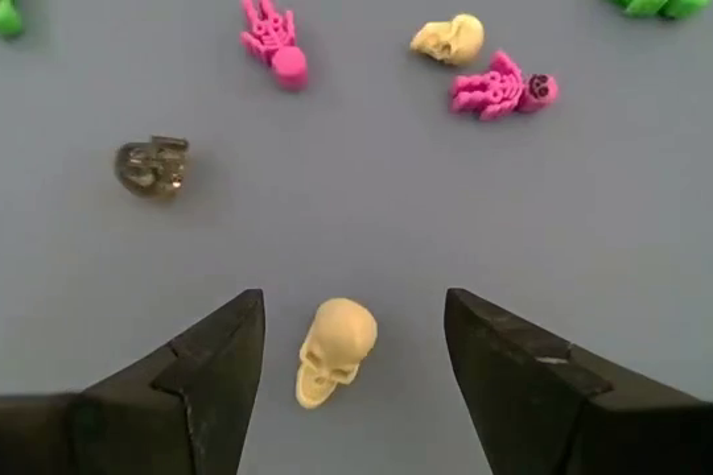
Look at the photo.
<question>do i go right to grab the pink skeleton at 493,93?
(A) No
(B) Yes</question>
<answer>(B)</answer>
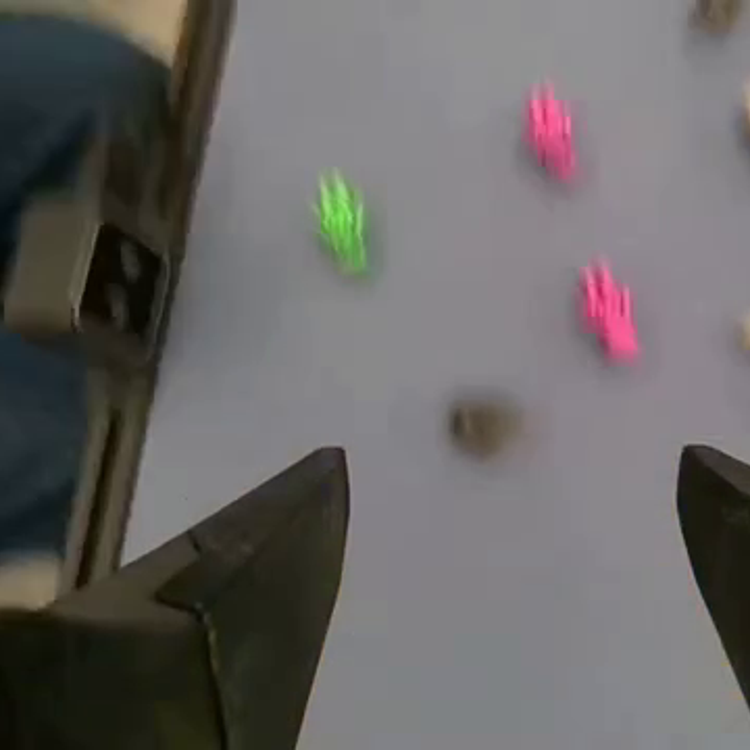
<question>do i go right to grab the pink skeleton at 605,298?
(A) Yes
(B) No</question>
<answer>(A)</answer>
